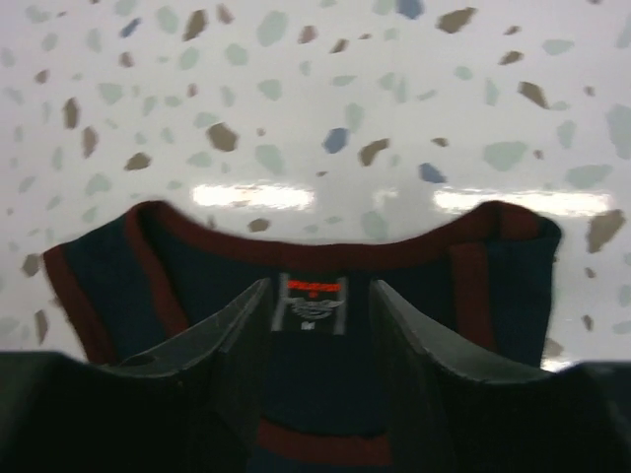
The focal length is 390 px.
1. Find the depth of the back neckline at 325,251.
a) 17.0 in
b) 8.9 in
b) 8.9 in
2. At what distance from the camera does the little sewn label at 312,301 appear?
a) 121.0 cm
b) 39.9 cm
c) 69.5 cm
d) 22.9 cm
d) 22.9 cm
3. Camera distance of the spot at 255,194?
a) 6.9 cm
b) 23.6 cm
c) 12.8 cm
b) 23.6 cm
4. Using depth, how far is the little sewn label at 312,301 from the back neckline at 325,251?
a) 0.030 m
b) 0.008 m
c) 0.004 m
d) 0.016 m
a) 0.030 m
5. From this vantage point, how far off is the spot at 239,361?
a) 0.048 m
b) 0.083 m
b) 0.083 m
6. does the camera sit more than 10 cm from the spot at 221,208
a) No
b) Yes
b) Yes
